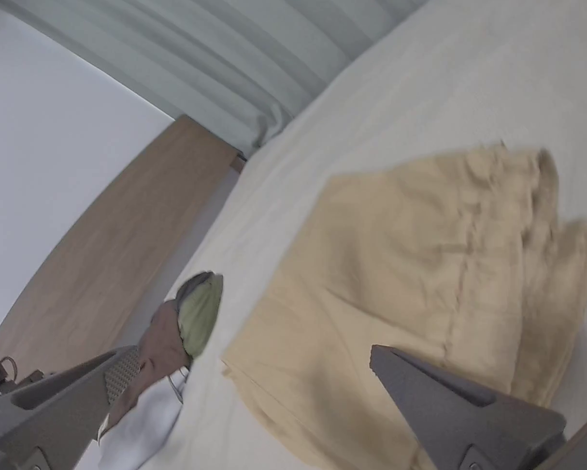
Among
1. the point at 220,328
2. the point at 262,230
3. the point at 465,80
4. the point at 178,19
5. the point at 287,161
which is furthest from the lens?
the point at 178,19

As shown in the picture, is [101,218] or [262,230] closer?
[262,230]

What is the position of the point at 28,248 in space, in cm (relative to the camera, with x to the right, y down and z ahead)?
(-101.7, 6.7, 64.3)

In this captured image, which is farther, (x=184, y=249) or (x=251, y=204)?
(x=184, y=249)

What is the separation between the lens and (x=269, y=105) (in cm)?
110.9

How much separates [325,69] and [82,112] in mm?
1208

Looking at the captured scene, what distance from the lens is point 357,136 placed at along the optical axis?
1.364 ft

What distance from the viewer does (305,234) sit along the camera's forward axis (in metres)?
0.273

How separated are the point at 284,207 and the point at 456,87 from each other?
34.6 centimetres

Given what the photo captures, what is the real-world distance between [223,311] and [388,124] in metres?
0.408

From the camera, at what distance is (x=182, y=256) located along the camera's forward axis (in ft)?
3.304

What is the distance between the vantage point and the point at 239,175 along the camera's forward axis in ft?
4.474

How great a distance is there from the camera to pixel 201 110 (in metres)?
1.143

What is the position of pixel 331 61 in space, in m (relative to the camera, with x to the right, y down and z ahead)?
(0.171, -0.685, 0.877)

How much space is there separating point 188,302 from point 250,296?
0.180m

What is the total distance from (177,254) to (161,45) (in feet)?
3.281

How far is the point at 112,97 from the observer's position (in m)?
1.036

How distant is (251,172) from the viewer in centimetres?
105.7

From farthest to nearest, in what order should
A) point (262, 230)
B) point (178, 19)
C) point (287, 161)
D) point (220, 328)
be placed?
point (178, 19) → point (287, 161) → point (262, 230) → point (220, 328)

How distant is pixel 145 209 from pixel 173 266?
0.911 ft

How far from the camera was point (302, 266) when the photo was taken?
0.233m

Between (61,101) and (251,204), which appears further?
(61,101)

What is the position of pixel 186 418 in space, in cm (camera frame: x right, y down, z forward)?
(-14.5, 27.1, 29.6)
